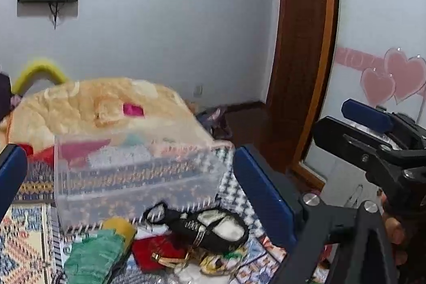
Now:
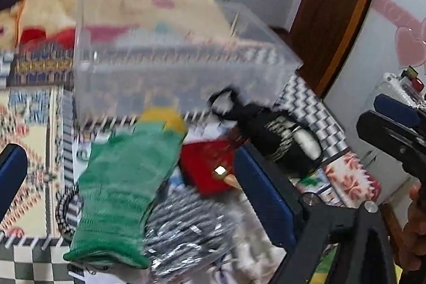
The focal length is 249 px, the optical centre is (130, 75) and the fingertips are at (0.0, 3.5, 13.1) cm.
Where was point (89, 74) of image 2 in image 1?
[66, 201]
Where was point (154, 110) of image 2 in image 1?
[113, 218]
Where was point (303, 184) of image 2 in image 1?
[225, 258]
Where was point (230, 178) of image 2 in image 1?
[162, 260]
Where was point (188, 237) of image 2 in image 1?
out of view
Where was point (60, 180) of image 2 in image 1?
[53, 266]
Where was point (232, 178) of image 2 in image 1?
[164, 260]
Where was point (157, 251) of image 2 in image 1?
out of view
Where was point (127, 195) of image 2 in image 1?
[92, 272]
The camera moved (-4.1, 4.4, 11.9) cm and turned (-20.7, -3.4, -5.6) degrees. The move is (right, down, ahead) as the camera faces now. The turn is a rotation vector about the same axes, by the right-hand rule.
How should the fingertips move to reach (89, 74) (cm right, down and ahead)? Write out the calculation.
In image 1: (66, 201)
Lens distortion: too large to triangulate
Estimated depth ~ 20.5 cm
Right of the camera = (x - centre x) * depth / focal length = (89 - 130) * 20.5 / 249 = -3.4 cm
Down from the camera = (y - centre y) * depth / focal length = (74 - 75) * 20.5 / 249 = -0.1 cm
Offset = (right, down, depth) - fingertips = (-3.4, -0.1, 20.5) - (0.0, 3.5, 13.1) = (-3.4, -3.6, 7.4) cm
If I closed now, would that point be between the fingertips? no
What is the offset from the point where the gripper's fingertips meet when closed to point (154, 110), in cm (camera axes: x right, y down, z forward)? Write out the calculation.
In image 1: (113, 218)
Lens distortion: too large to triangulate
Estimated depth ~ 23.2 cm
Right of the camera = (x - centre x) * depth / focal length = (154 - 130) * 23.2 / 249 = 2.2 cm
Down from the camera = (y - centre y) * depth / focal length = (110 - 75) * 23.2 / 249 = 3.3 cm
Offset = (right, down, depth) - fingertips = (2.2, 3.3, 23.2) - (0.0, 3.5, 13.1) = (2.2, -0.2, 10.1) cm
If I closed now, would that point be between the fingertips? no
